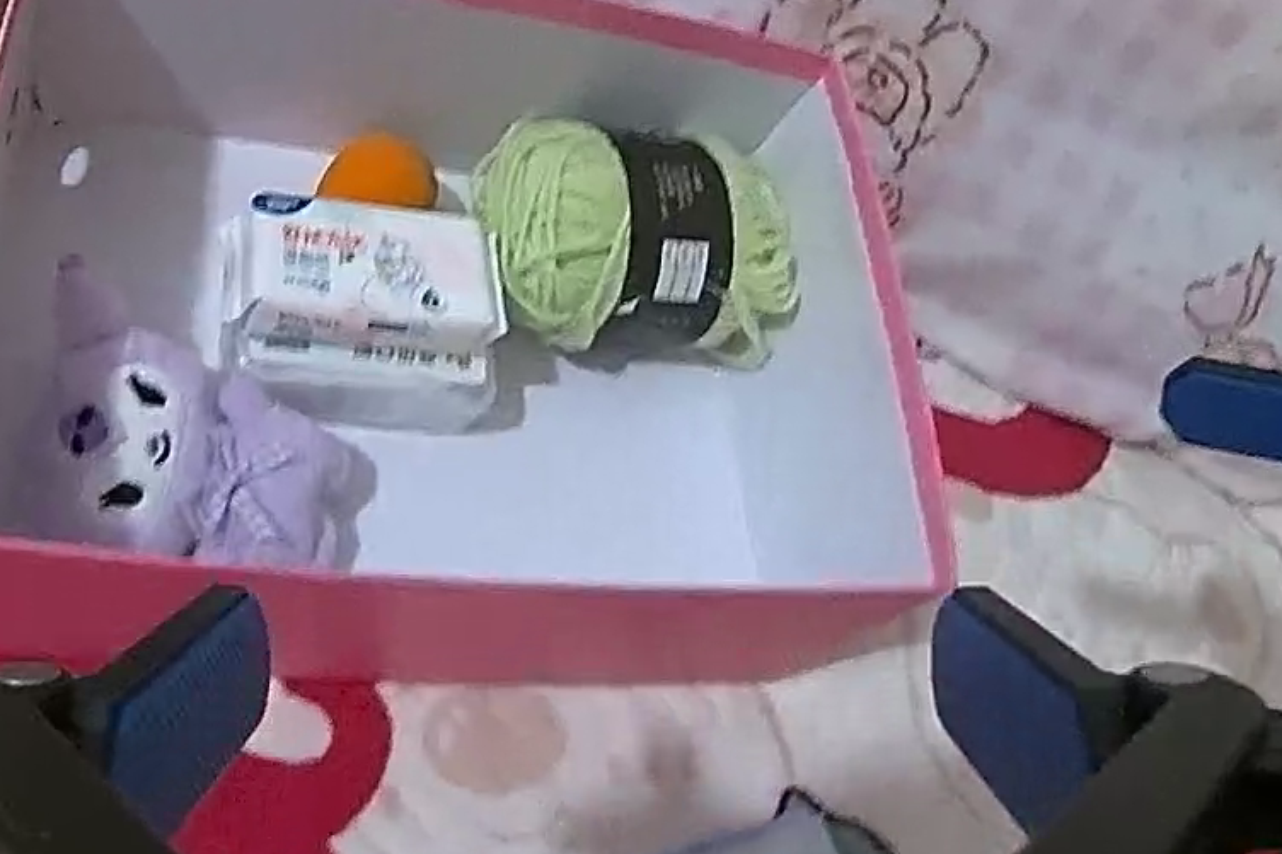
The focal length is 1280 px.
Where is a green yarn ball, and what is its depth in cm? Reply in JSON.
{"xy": [635, 242], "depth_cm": 43.3}
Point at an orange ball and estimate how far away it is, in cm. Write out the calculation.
Pixel: (379, 171)
Edges: (329, 163), (437, 175)
Span in the image = √((437 - 329)² + (175 - 163)²) = 109 px
Actual span ≈ 3.9 cm
Depth = focal length · actual span / span in the image = 1280 · 3.9 / 109 = 45.8 cm
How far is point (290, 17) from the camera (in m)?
0.412
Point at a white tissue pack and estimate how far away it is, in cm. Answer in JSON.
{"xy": [362, 290], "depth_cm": 39.2}
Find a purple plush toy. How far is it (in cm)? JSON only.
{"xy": [183, 452], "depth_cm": 36.0}
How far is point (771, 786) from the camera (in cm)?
42.2
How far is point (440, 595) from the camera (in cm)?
30.9
